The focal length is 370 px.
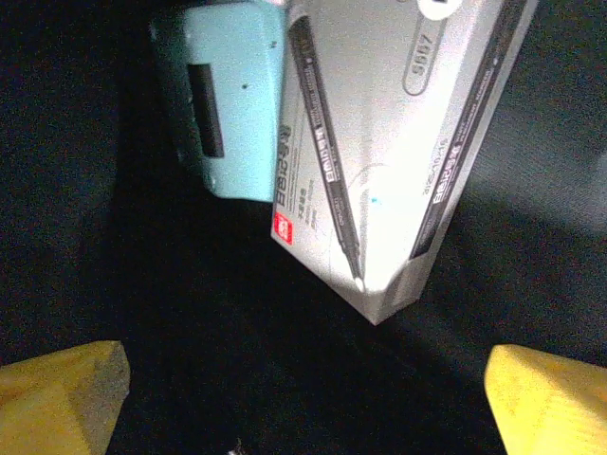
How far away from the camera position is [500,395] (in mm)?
88

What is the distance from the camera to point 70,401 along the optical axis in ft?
0.241

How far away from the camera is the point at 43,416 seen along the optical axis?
66mm

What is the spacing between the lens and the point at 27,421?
0.063m

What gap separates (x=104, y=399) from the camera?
86 millimetres

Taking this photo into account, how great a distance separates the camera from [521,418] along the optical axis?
0.265 ft
